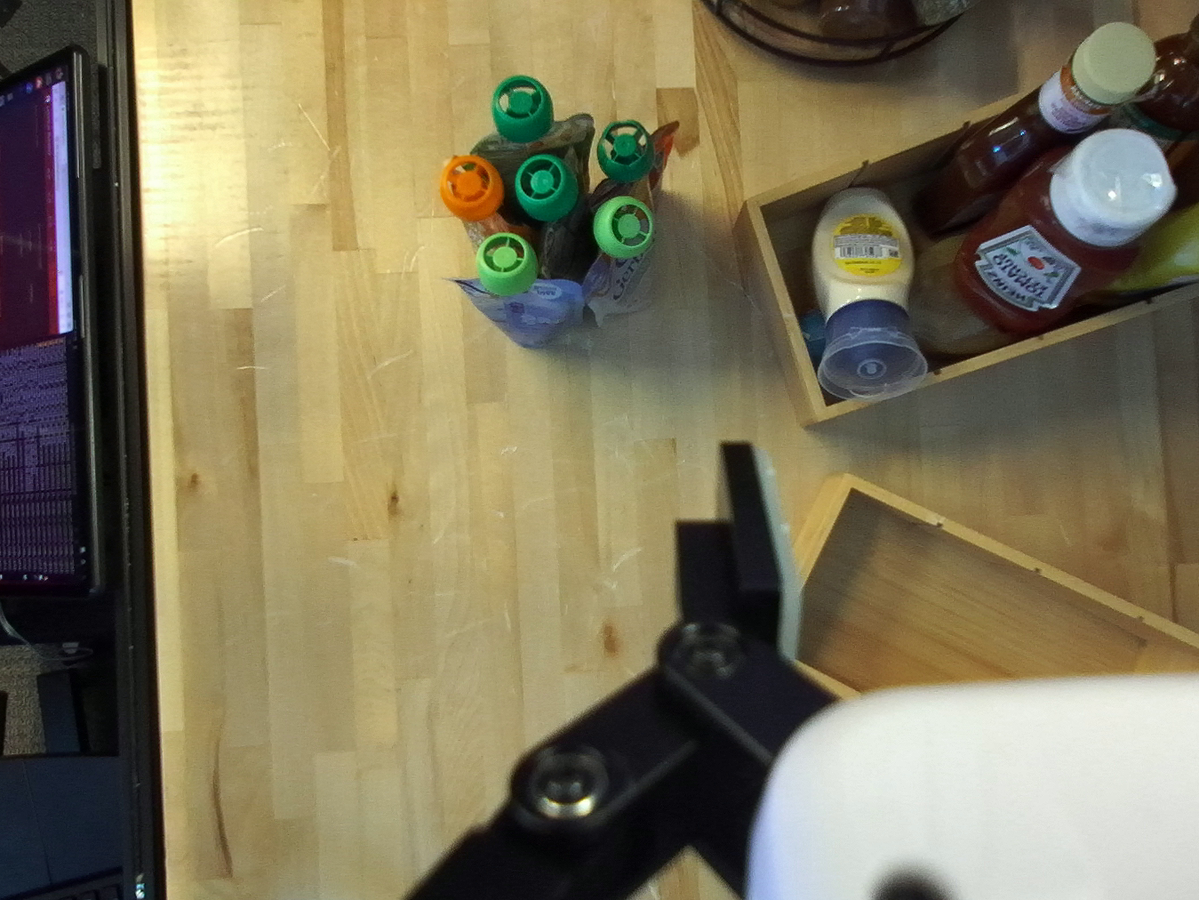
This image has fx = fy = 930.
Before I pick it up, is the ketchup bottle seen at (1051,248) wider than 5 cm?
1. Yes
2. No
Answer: 1
